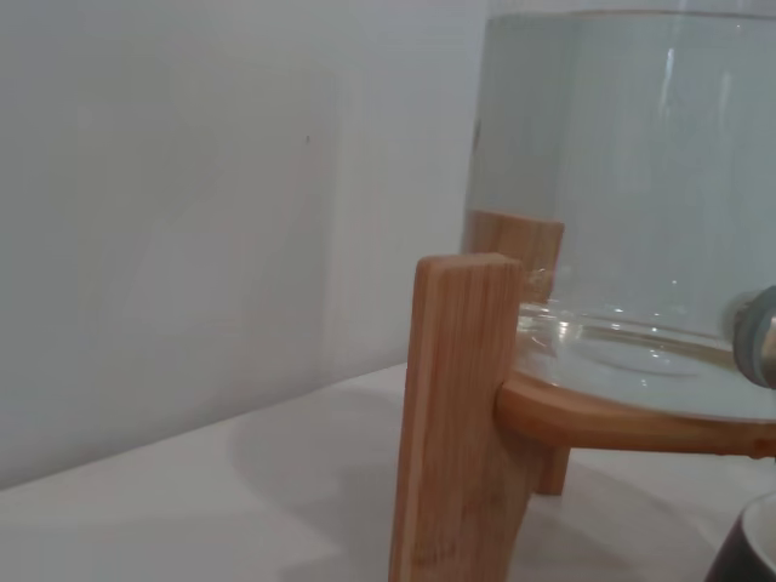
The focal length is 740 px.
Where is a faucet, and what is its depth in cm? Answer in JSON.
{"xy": [758, 338], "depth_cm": 21.1}
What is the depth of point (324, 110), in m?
0.438
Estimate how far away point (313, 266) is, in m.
0.466
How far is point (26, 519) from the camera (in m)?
0.324
